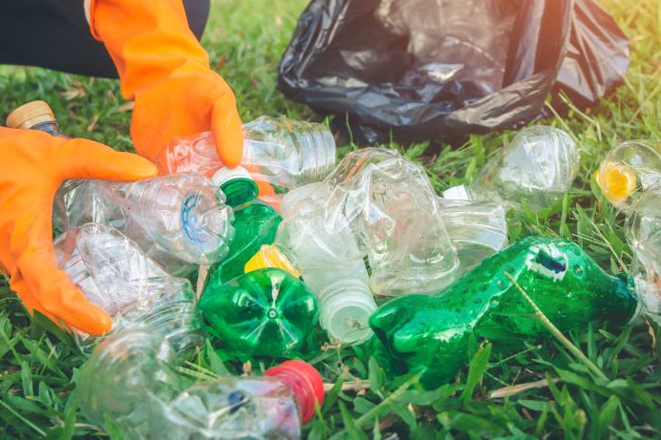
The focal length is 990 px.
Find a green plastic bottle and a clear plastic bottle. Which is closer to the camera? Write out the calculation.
Green plastic bottle: pixel (501, 306), depth ≈ 67.8 cm
Clear plastic bottle: pixel (143, 207), depth ≈ 78.5 cm
Comparison: 67.8 < 78.5
Closer: green plastic bottle
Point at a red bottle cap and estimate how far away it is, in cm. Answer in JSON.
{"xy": [301, 385], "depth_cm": 62.7}
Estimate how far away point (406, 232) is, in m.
0.769
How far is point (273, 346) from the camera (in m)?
0.674
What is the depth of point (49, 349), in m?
0.707
